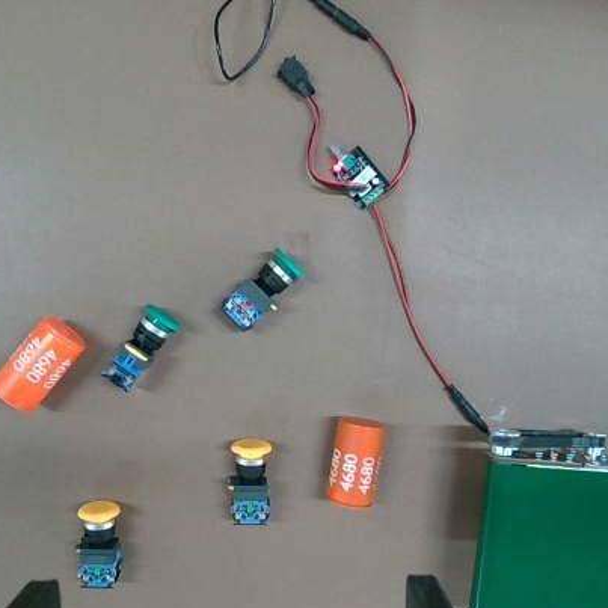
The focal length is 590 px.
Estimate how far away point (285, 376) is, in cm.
57.2
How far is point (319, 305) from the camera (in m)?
0.565
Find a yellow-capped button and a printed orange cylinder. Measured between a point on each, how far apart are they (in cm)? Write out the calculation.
Yellow-capped button: pixel (97, 512), depth ≈ 55.5 cm
Printed orange cylinder: pixel (53, 346), depth ≈ 52.0 cm
Offset in the image plane ≈ 15.9 cm
Depth offset = 55.5 - 52.0 = 3.5 cm
Total distance = √(offset in the image plane² + depth offset²) = √(15.9² + 3.5²) = 16.3 cm
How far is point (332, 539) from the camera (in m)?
0.593
